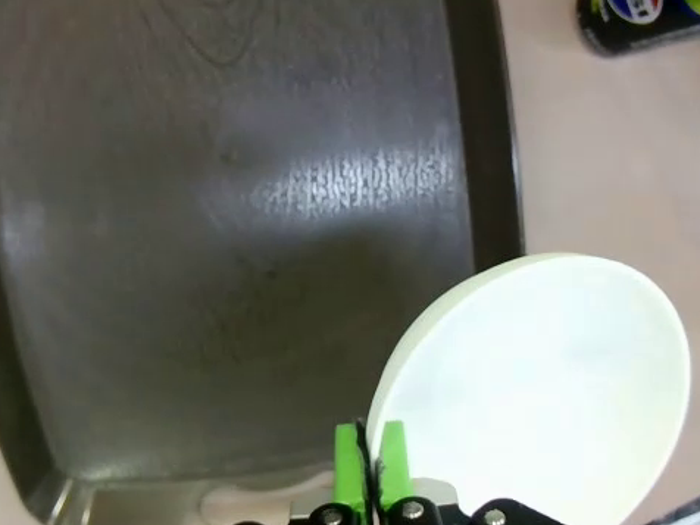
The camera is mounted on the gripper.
What's the range from the camera to point (116, 211)? (Unit: m) Tell me briefly.
Point (116, 211) sits about 0.242 metres away.
Tell me which of point (636, 199) and the cream-white bowl at (540, 388) is more distant from the lens. Tell me briefly.
Point (636, 199) is more distant.
How far does point (234, 133) lie from the point of view of this shot? (Unit: m) Tell me briefly.
Roughly 0.250 metres.
does the camera sit more than 0.38 metres from point (522, 31)
no
Calculate the distance from point (277, 175) to the cream-white bowl at (540, 388). (Unit: m) Tell me briefly.
That's roughly 0.162 metres.
the depth at point (277, 175)? (Unit: m) Tell me briefly.
Somewhere near 0.260 metres.
Is point (205, 458) at less than 0.1 metres from the camera?
no
